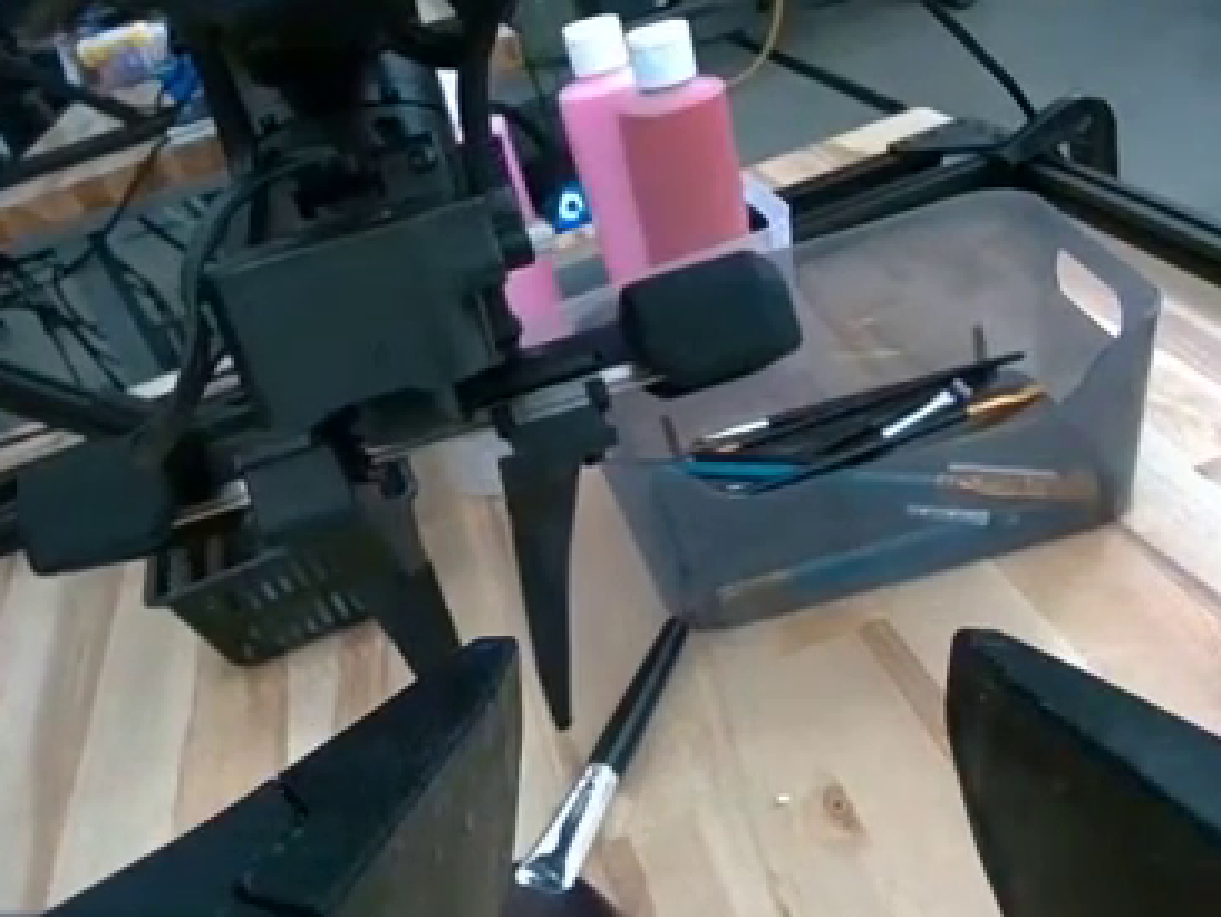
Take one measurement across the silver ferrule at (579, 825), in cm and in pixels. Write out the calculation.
Actual span ≈ 4.4 cm
Opposite edges: (536, 888), (617, 773)
Apparent span = sqrt((617 - 536)^2 + (888 - 773)^2) = 141 px
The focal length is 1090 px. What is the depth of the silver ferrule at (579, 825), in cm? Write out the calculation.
Distance = focal length * actual span / apparent span = 1090 * 4.4 / 141 = 34.0 cm
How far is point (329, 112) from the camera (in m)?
0.242
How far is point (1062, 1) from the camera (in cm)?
376.7
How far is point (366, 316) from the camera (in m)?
0.214
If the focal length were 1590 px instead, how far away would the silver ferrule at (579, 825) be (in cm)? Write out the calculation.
Distance = focal length * actual span / apparent span = 1590 * 4.4 / 141 = 49.6 cm
